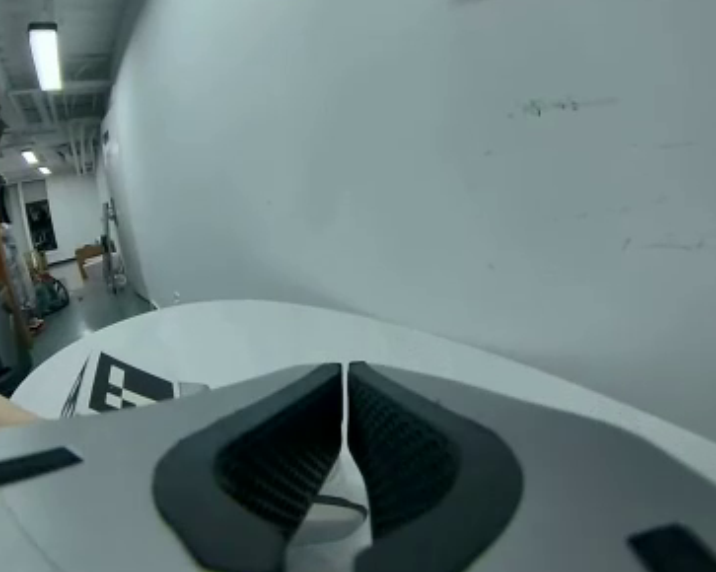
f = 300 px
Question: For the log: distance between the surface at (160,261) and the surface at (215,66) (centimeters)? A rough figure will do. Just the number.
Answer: 139

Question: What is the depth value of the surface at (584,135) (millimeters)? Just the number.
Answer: 232

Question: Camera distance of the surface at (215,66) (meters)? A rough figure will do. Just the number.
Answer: 0.61

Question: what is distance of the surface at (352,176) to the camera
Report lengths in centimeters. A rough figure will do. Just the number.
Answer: 45

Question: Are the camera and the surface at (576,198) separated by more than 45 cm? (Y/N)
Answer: N

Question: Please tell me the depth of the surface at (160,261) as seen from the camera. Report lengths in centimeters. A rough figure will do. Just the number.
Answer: 162

